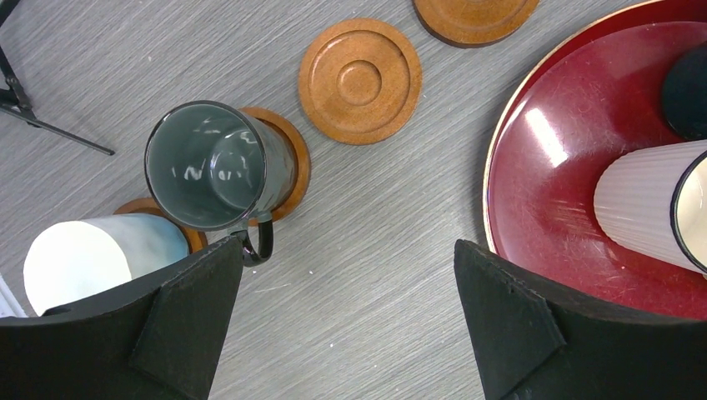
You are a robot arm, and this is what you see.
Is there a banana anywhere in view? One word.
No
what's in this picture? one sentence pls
A gripper's two black fingers over a grey wood-grain table with cups, round brown coasters and a red dish.
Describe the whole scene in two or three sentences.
Looking down at a grey wood-grain surface, there's a grey-green mug and a pale cup on the left, with round brown coasters under and near them. On the right, a glossy red dish with a light rim holds a pale ribbed cup with a dark rim and a dark object partly cut off by the frame. Two black gripper fingers come in from the bottom corners.
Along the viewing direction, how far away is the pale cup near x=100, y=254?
10.1 inches
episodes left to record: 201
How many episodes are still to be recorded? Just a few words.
201 episodes left
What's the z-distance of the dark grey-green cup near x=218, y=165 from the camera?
12.8 inches
